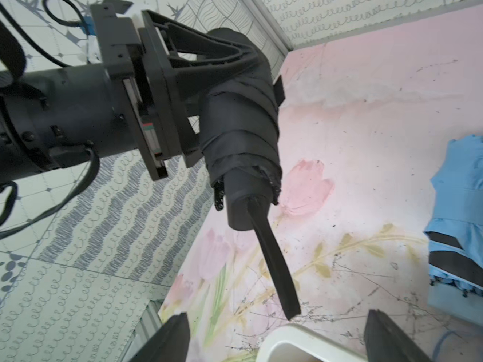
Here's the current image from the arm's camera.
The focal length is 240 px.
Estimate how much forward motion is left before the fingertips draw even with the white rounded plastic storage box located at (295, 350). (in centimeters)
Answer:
5.8 cm
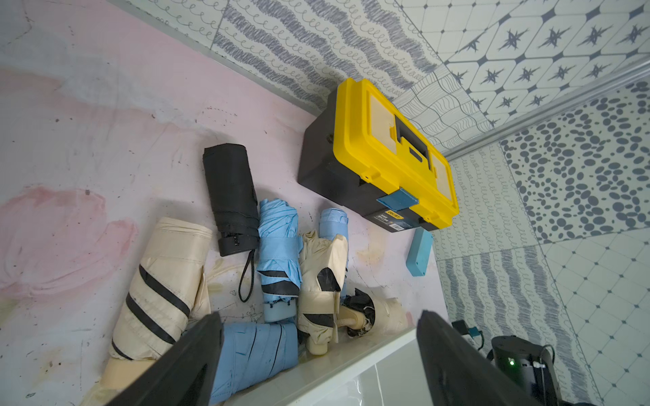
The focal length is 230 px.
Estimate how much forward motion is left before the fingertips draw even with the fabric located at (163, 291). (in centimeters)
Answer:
11.3 cm
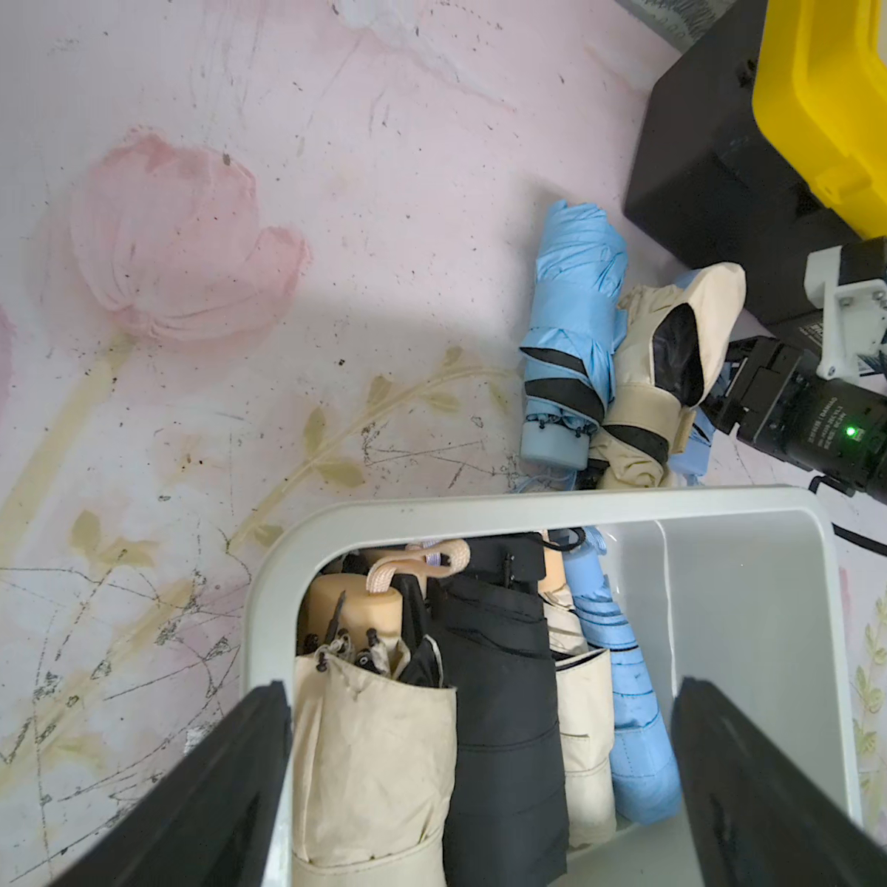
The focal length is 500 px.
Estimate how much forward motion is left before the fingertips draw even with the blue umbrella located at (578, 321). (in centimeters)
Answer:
26.3 cm
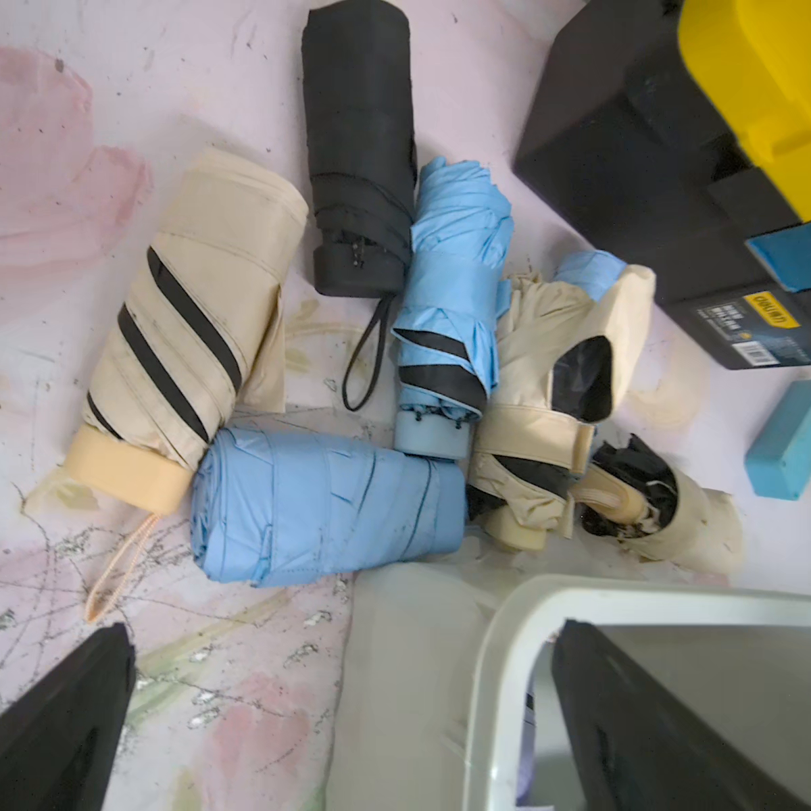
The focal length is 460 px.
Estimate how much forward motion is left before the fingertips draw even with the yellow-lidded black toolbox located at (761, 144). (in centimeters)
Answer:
22.2 cm
